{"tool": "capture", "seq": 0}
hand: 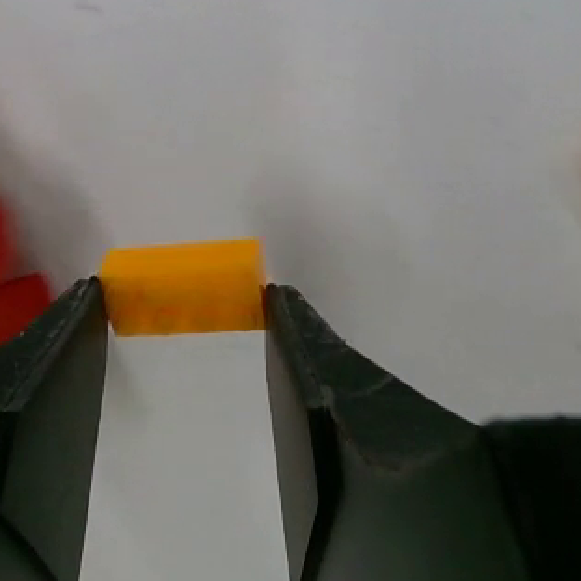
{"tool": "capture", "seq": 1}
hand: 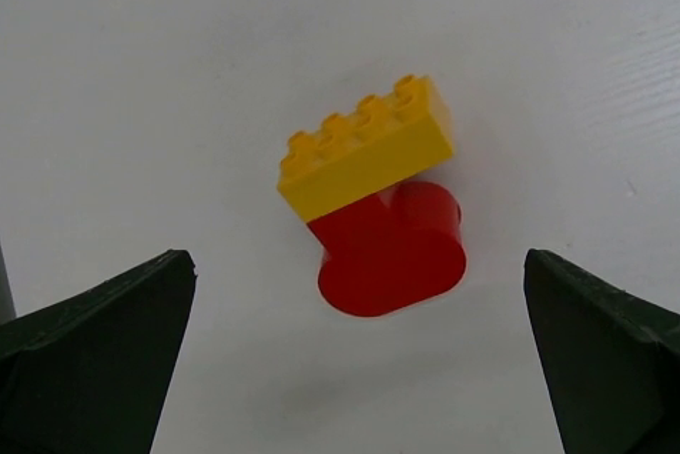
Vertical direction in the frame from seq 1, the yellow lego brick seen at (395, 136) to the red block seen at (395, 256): down.
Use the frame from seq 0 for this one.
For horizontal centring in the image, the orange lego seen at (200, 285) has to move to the right.
